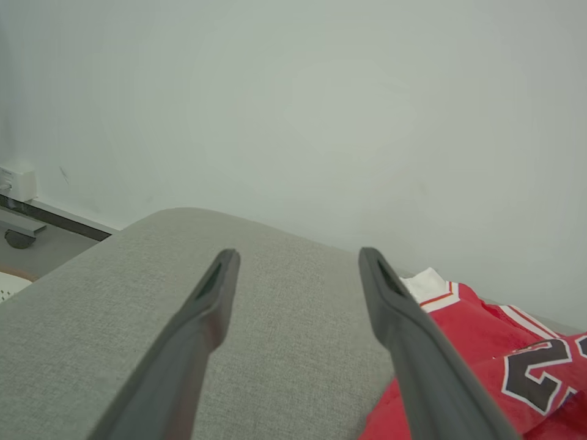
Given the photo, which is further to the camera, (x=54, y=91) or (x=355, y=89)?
(x=54, y=91)

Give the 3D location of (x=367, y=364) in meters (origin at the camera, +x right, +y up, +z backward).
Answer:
(0.065, -0.126, -0.253)

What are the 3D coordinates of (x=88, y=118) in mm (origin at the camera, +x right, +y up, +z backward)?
(-507, 253, -738)

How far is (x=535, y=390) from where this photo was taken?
0.197 metres

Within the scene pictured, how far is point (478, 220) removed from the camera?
0.662 metres

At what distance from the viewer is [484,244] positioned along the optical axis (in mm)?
677

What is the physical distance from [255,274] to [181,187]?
50.6 cm

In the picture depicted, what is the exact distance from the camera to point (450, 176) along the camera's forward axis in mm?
641

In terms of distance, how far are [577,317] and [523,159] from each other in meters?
0.438

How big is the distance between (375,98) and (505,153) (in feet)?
0.947

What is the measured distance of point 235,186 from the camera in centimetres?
73.2

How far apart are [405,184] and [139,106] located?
25.16 inches

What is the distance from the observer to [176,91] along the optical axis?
68.0cm

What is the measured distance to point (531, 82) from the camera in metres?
0.563

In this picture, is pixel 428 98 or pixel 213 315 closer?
pixel 213 315

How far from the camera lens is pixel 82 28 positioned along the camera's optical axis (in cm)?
66.9

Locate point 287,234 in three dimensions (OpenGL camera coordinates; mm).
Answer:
(-9, -24, -462)

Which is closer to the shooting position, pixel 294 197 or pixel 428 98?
pixel 428 98

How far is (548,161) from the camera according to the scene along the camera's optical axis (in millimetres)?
600

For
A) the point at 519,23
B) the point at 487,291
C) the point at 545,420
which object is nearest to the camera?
the point at 545,420

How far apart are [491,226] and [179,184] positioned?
74.3 centimetres

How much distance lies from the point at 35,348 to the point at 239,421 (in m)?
0.160

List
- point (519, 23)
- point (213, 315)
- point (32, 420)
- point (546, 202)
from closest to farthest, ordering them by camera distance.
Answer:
point (213, 315) → point (32, 420) → point (519, 23) → point (546, 202)
